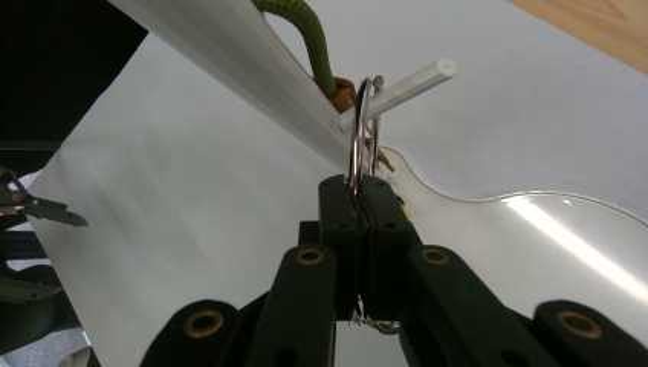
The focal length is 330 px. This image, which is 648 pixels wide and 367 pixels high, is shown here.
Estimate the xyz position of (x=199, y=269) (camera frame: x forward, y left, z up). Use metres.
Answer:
(0.317, 0.119, -0.083)

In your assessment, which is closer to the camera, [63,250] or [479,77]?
[479,77]

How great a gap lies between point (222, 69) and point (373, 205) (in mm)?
52

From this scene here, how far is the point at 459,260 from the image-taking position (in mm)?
71

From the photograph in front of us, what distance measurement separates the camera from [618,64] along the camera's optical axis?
0.22m

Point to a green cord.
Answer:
(306,37)

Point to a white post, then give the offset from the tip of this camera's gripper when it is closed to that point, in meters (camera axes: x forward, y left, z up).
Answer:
(231, 63), offset (-0.035, 0.030, 0.034)

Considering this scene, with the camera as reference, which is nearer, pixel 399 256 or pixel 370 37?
pixel 399 256

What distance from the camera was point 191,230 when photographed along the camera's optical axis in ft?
1.08

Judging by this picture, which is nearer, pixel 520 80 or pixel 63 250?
pixel 520 80

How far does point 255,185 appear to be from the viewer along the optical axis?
1.016 feet

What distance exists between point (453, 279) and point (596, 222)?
0.21 meters

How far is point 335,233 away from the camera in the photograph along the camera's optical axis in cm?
7.9

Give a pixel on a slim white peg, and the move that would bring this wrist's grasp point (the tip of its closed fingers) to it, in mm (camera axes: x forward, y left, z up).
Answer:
[405, 84], offset (-4, -18, 39)

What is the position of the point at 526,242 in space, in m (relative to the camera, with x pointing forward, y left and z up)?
(0.221, -0.136, -0.040)

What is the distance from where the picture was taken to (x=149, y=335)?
32.6cm

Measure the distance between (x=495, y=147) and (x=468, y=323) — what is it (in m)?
0.22

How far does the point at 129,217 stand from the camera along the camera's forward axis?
0.36m

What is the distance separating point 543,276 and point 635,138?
0.11 m

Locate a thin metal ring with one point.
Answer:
(359, 138)

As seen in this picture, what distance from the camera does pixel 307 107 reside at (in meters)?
0.11
